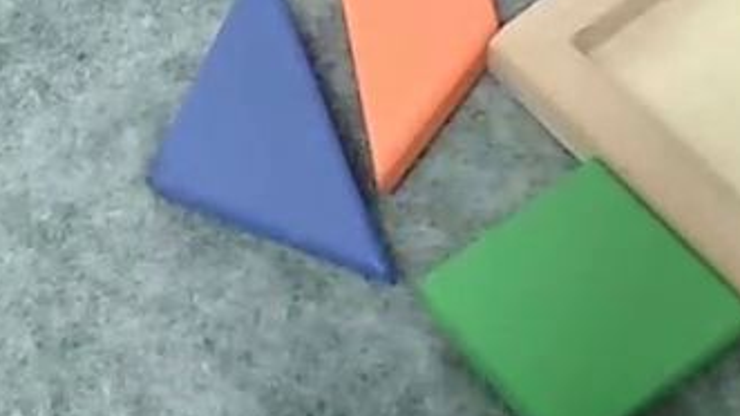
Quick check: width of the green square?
Approximately 37 mm
